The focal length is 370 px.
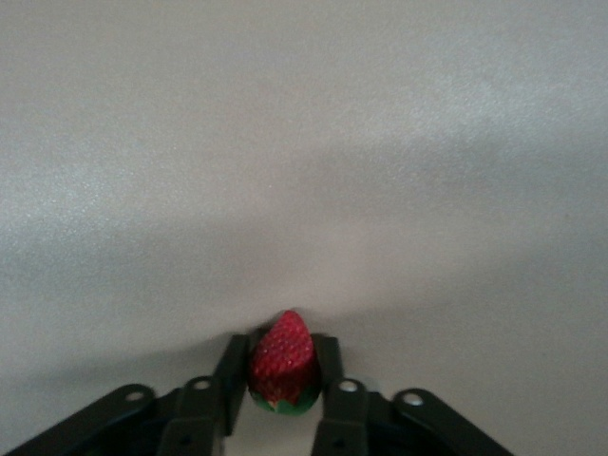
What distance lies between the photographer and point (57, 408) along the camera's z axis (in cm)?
16.2

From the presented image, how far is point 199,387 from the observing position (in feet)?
0.380

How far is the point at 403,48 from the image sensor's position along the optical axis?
0.147 metres

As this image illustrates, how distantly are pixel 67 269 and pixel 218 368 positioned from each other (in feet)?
0.264

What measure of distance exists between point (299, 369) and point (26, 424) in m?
0.129

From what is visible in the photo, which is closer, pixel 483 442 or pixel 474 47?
pixel 483 442

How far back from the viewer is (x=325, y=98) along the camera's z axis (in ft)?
0.487

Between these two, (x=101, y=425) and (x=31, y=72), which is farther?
(x=31, y=72)

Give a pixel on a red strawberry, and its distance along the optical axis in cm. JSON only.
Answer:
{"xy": [281, 359], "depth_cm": 13.9}

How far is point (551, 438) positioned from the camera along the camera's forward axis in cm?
16.8

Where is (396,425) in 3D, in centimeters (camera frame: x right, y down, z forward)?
(2.6, 5.6, 10.6)

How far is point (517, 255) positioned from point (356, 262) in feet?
0.228

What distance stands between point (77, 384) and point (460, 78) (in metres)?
0.209

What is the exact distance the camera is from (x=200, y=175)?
151mm

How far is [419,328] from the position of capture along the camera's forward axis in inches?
6.32

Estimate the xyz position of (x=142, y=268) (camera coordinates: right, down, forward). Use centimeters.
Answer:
(-6.9, 1.5, 15.5)

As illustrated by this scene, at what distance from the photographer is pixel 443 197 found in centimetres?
15.4
